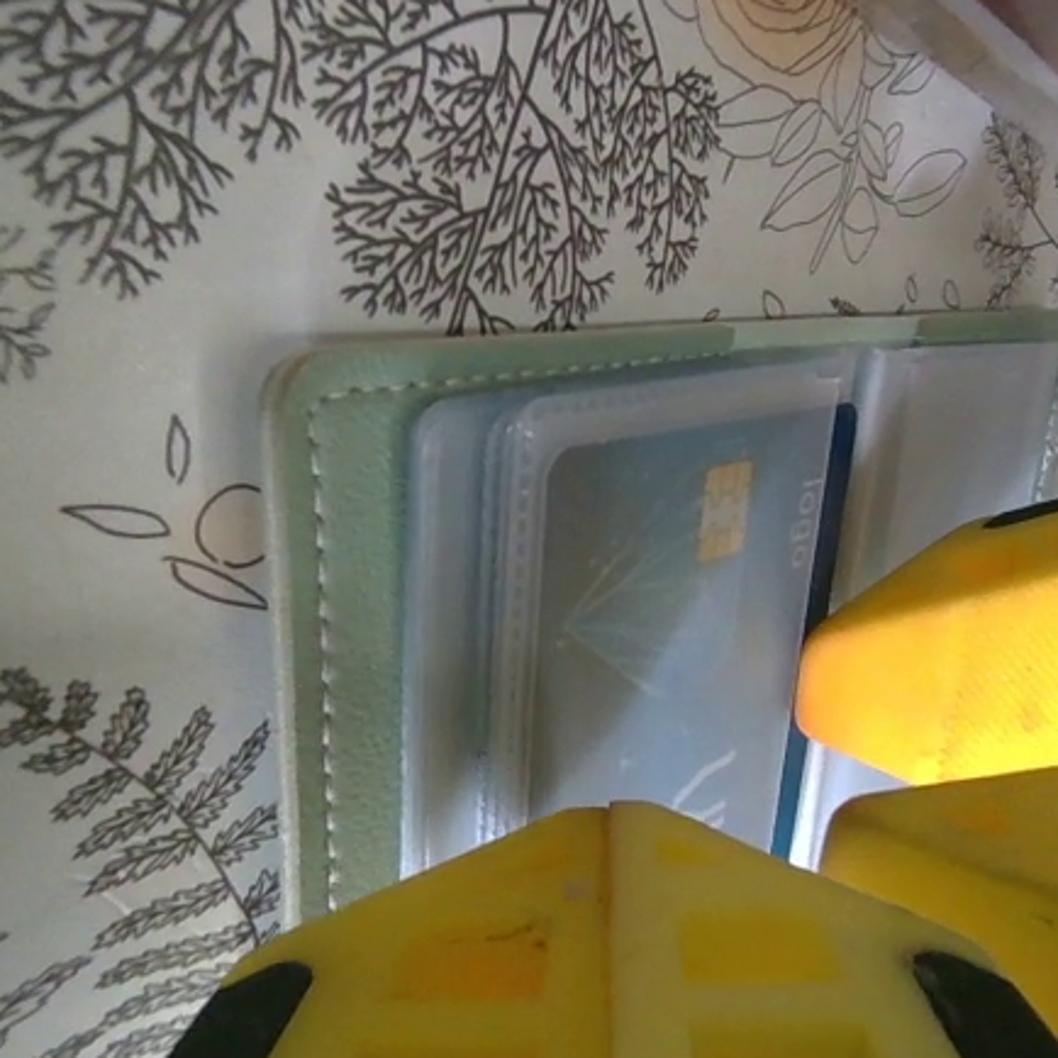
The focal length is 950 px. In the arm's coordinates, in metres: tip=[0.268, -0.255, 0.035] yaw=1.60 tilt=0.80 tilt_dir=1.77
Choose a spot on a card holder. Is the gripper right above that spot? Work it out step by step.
Card holder: pixel (354, 654)
Spot straight below the gripper: (488, 775)
Gap right in the image: about -0.016 m
Gap up in the image: about 0.022 m
Image right, in the arm's axes = (cos(yaw), sin(yaw)) = (cos(1.60), sin(1.60)) = (-0.029, 1.000)
Image up, in the arm's axes = (-sin(yaw), cos(yaw)) = (-1.000, -0.029)
Move = gap right * image right + gap up * image up = -0.016 * (-0.029, 1.000) + 0.022 * (-1.000, -0.029) = (-0.022, -0.017) m
Target = tip + move = (0.268, -0.255) + (-0.022, -0.017) = (0.246, -0.272) m
Distance to move = sqrt((-0.022)^2 + (-0.017)^2) = 0.028 m
Lined up (within 0.02 m)? 0.028 >= 0.02, so no
